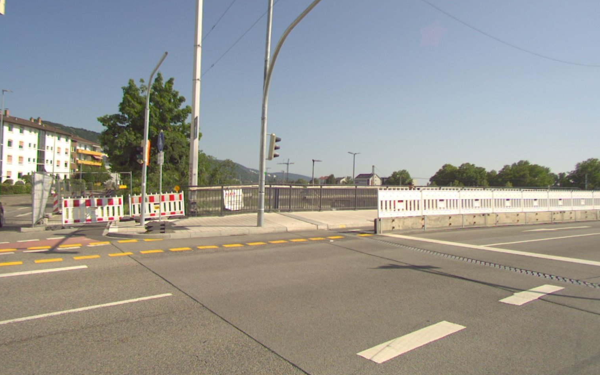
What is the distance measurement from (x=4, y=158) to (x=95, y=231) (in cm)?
7198

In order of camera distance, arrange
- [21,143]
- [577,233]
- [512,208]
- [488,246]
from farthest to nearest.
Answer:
[21,143] > [512,208] > [577,233] > [488,246]

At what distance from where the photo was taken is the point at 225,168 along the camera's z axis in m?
26.8

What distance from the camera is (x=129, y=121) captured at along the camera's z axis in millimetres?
31680

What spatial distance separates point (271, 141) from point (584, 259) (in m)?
8.99

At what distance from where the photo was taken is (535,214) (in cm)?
1875

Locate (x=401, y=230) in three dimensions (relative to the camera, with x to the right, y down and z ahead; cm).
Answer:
(343, 142, 1395)

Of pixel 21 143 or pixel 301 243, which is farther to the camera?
pixel 21 143

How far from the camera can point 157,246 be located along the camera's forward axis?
32.8 ft

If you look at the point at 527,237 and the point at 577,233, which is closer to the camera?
the point at 527,237

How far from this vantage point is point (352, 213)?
20.1 metres

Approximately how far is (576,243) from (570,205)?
10.1m

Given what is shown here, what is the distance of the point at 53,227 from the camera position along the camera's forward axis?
585 inches

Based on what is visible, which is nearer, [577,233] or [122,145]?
[577,233]

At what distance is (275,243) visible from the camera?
11168 mm

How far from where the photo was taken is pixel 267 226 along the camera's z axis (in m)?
14.1

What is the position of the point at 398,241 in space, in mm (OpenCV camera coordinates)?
(2823, 1529, 11883)

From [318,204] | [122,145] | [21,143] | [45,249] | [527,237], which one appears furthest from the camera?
[21,143]

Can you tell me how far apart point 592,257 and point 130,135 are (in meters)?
28.7

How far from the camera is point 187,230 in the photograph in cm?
1301

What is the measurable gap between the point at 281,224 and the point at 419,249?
5.94 meters

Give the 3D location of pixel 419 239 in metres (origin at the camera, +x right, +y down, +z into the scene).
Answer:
(3.57, 1.52, 12.37)

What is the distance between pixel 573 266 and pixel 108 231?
13214mm
